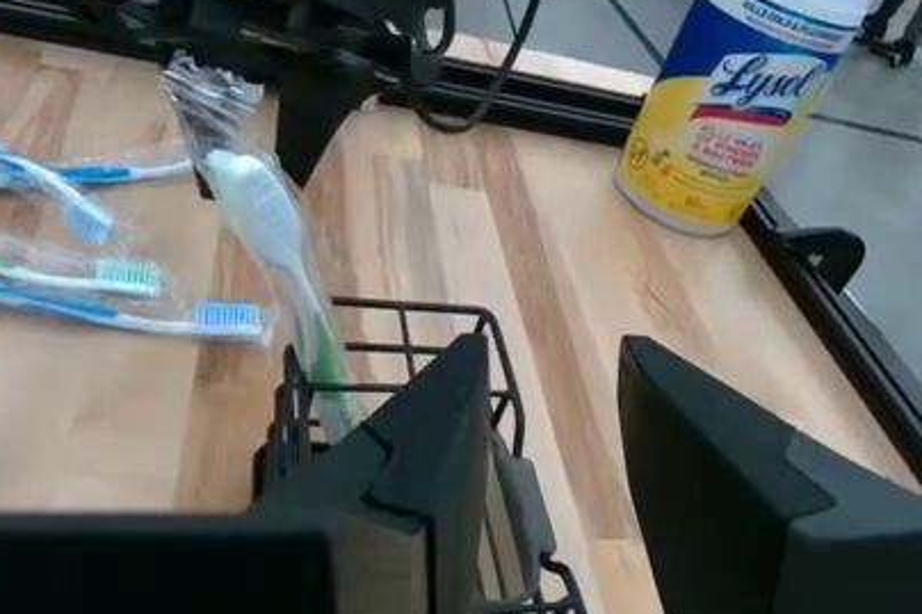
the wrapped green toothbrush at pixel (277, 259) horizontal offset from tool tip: Left by 0.062 m
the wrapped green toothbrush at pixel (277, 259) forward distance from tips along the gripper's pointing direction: 0.074 m
